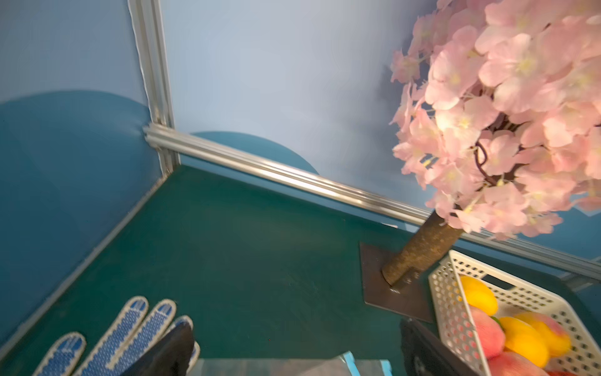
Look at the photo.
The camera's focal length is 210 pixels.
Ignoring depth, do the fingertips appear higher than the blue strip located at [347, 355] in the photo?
yes
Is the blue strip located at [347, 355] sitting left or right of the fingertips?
right
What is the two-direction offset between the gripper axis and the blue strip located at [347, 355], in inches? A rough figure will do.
right by 3 inches, then down by 10 inches
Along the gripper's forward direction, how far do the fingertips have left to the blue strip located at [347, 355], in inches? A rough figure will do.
5 inches
